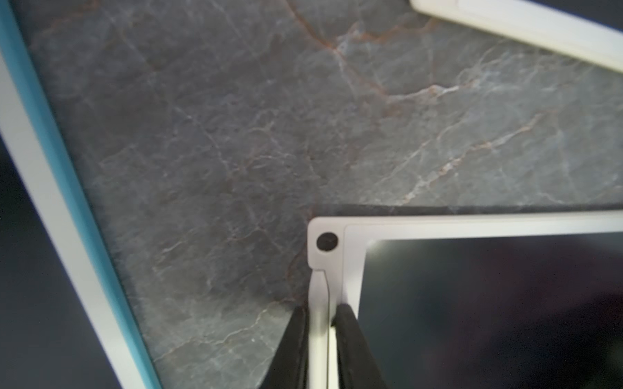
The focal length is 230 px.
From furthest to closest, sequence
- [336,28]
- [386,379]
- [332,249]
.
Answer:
[386,379]
[332,249]
[336,28]

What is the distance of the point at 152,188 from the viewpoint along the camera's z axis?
0.255 ft

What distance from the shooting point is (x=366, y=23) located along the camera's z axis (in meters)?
0.065

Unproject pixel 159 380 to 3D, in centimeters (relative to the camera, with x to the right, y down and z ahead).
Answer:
(-6.8, 7.8, 10.7)

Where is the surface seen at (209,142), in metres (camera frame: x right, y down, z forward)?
(-0.032, -0.016, 0.074)

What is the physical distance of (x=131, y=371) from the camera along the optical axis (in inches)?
3.83

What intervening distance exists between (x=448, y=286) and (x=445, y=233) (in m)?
0.025

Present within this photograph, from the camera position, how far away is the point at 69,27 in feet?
0.203

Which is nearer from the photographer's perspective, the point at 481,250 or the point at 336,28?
the point at 336,28

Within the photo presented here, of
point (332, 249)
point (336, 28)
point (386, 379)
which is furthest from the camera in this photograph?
point (386, 379)

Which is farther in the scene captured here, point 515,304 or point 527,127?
point 515,304

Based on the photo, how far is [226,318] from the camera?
0.098 m

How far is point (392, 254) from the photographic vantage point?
89mm

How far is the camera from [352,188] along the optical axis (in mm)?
82

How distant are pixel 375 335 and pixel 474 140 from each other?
8.4cm

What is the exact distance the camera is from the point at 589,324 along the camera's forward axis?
0.360 ft

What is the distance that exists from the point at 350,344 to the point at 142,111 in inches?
3.59

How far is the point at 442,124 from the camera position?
76mm

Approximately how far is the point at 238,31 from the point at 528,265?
0.443 ft

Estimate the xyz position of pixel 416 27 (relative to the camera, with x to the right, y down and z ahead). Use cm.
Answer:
(3.1, -4.6, 6.6)

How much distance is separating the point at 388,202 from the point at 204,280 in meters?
0.075

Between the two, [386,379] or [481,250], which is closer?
[481,250]

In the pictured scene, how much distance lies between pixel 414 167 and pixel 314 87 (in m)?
0.042
